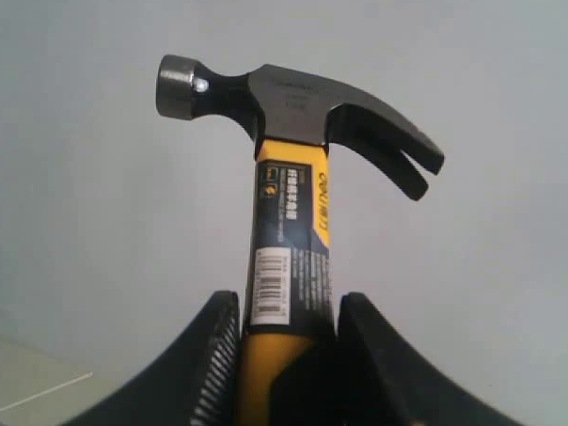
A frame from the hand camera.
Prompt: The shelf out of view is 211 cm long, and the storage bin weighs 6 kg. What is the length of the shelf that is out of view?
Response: The shelf is 211 cm long.

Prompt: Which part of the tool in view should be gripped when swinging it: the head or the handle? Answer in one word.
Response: Handle

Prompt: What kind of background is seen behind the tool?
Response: A plain, pale grey surface.

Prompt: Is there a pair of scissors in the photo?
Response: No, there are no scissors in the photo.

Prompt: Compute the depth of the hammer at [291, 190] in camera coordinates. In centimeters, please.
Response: 12.9 centimeters

